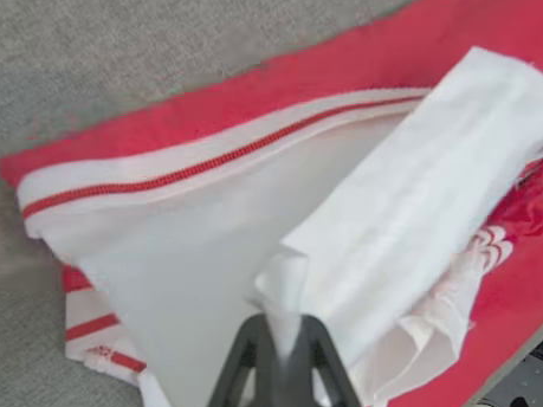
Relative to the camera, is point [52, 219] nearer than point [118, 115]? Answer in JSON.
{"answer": true}

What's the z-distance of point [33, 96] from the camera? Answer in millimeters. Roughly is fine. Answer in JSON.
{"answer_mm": 181}

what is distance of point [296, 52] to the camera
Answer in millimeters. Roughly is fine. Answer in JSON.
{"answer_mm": 211}

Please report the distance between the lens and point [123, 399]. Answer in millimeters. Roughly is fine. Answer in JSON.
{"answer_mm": 196}

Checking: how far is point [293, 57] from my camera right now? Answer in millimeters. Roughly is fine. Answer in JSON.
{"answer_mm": 210}

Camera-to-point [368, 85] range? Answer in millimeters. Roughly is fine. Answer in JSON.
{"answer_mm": 216}

